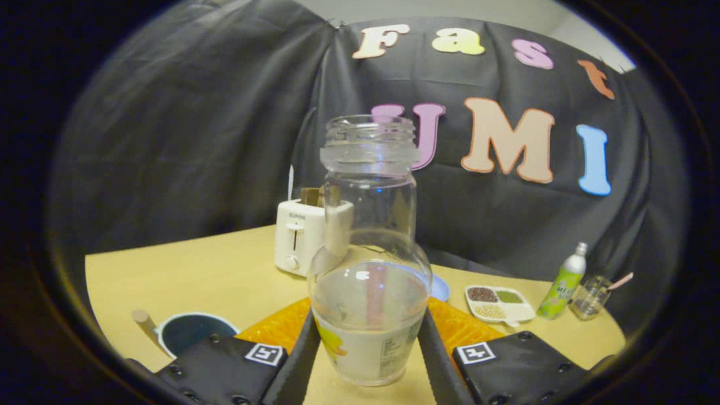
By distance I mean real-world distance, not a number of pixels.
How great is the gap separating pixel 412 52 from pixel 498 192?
0.828 m

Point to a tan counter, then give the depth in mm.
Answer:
[209, 275], 367 mm

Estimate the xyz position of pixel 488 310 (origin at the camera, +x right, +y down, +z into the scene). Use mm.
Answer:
(251, 243, 322)

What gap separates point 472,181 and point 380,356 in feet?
2.347

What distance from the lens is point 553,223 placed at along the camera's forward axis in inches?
20.43

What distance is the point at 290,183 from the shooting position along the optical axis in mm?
1057

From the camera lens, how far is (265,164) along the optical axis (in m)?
0.900

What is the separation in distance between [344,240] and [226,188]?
2.769ft

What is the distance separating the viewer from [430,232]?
2.481ft

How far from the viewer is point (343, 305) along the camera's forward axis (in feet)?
0.286

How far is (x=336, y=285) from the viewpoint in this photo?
0.297 feet

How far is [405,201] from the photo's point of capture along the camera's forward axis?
3.54 inches

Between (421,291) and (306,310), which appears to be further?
(306,310)

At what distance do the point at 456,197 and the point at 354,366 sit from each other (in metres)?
0.709

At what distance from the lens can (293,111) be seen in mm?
957

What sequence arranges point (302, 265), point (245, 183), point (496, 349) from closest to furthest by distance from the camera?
point (496, 349) < point (302, 265) < point (245, 183)

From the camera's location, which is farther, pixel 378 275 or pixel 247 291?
pixel 247 291

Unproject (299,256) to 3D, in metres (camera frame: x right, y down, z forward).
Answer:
(-0.129, 0.129, 0.433)
